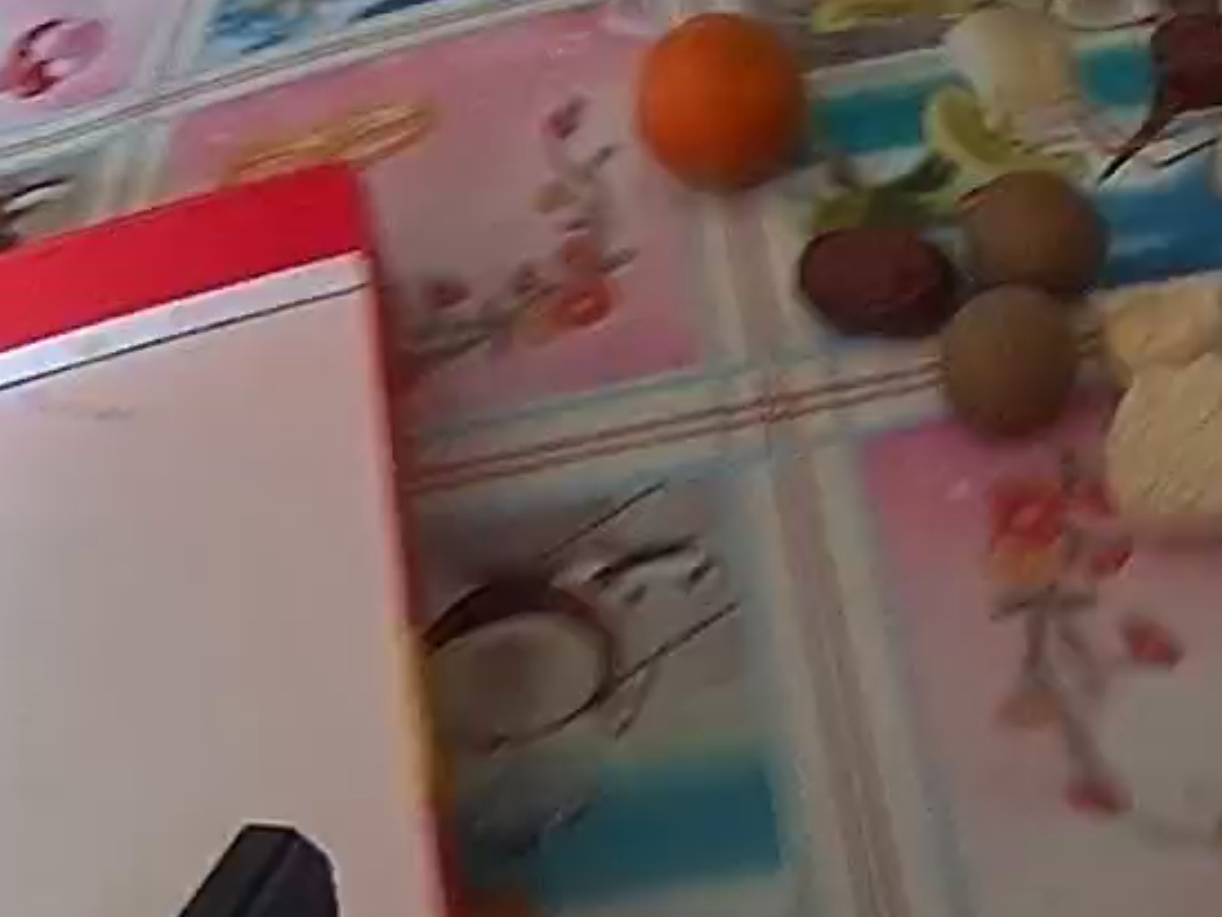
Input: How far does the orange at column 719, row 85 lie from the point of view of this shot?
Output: 0.244 meters, roughly.
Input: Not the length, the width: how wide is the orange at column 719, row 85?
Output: About 0.031 meters across.
